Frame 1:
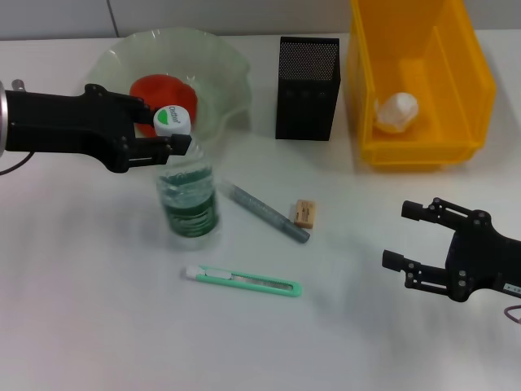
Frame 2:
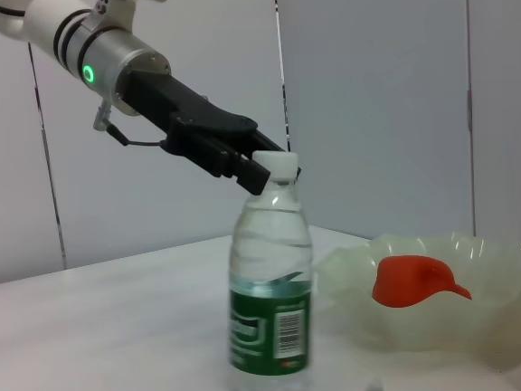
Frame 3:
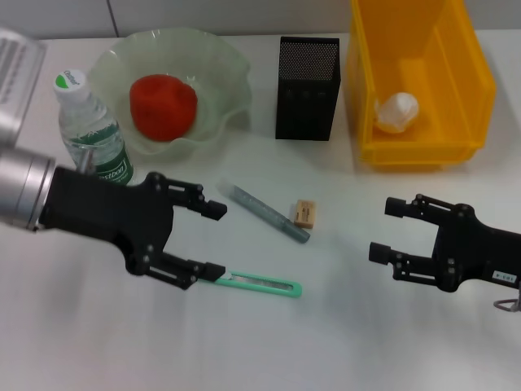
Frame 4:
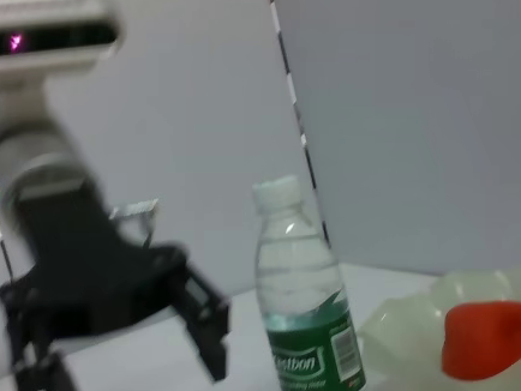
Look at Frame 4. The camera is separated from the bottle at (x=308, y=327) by 46.0 cm.
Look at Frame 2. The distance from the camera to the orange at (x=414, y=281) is 47.4 cm.
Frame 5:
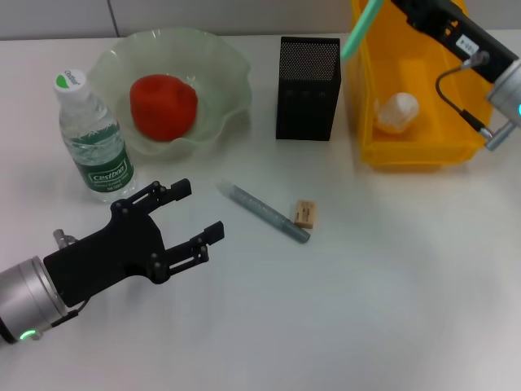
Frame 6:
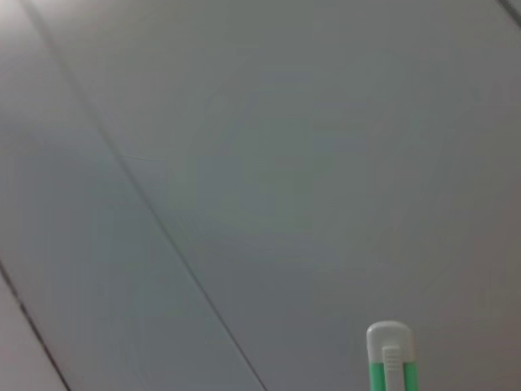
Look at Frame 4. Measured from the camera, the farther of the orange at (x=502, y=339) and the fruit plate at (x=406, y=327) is the fruit plate.
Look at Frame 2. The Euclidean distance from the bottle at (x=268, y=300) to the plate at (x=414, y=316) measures 13.5 cm.
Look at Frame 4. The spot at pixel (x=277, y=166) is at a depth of 98.0 cm.
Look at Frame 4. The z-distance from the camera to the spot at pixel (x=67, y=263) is 38.5 cm.
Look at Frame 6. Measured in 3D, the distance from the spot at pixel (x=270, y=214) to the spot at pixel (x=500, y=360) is 22.3 cm.
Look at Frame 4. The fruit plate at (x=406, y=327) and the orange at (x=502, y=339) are 10.2 cm apart.
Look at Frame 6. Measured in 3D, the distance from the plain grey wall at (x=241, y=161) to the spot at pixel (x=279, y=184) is 4.7 cm.
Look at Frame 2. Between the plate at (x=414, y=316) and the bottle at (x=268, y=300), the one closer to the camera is the bottle.
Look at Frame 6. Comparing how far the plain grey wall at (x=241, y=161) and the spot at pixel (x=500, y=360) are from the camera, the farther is the plain grey wall at (x=241, y=161).
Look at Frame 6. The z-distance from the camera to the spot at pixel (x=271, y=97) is 45.5 cm.
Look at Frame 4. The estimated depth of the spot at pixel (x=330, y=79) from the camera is 90.3 cm.
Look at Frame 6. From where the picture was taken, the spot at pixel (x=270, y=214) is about 48.2 cm away.
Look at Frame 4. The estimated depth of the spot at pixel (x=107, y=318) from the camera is 37.5 cm.
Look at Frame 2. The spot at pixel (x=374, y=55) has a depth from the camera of 77.1 cm.
